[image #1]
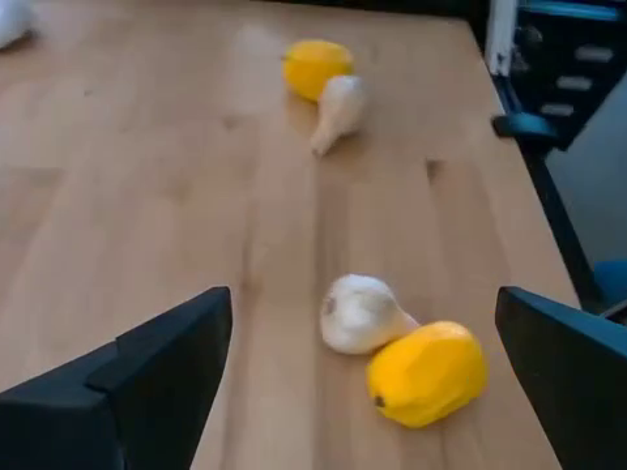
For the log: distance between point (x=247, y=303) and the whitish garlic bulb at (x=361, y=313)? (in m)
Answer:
0.078 m.
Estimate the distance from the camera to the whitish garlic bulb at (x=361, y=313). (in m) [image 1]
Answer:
0.226 m.
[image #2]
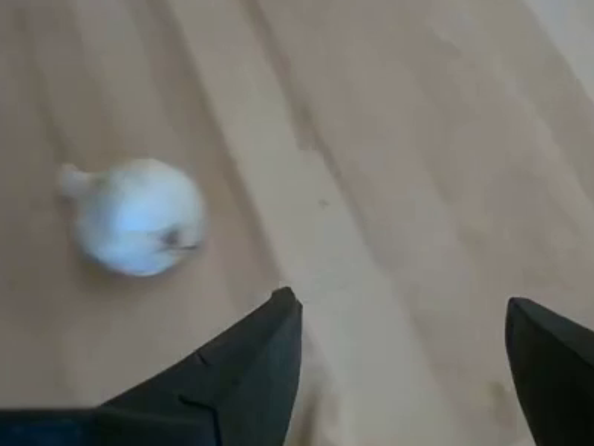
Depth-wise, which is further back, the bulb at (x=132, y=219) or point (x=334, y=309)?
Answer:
Point (x=334, y=309).
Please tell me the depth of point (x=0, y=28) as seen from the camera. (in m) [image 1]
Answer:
0.382 m.
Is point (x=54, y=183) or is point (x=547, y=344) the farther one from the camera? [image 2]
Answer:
Point (x=54, y=183).
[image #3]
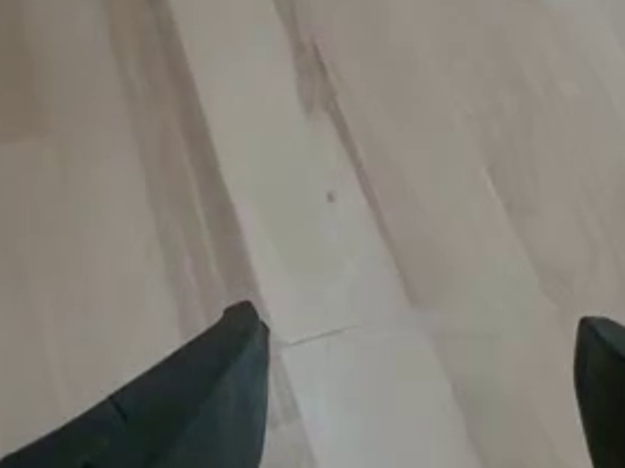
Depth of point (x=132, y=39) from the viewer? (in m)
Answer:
0.242 m.
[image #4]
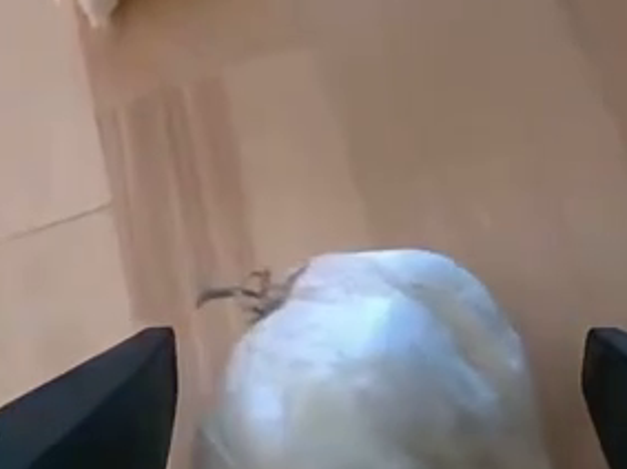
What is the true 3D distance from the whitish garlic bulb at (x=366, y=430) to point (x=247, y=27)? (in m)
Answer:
0.090 m.
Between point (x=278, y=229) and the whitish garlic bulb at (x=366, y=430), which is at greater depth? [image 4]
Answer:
Point (x=278, y=229).
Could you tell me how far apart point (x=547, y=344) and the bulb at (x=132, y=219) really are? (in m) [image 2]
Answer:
0.147 m.
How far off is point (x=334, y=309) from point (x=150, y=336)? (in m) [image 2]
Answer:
0.078 m.
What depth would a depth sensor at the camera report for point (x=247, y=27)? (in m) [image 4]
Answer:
0.145 m.
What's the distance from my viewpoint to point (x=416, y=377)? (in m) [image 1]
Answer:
0.203 m.
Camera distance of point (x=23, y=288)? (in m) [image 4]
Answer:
0.136 m.
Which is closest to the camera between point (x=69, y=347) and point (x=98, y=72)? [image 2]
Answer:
Point (x=69, y=347).
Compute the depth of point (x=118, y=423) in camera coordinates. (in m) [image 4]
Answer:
0.083 m.
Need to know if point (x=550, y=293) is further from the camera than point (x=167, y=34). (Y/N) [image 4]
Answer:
N.
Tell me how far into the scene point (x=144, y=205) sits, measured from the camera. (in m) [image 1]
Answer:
0.307 m.
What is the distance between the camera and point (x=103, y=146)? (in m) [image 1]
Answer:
0.338 m.
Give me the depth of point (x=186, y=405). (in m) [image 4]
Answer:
0.124 m.
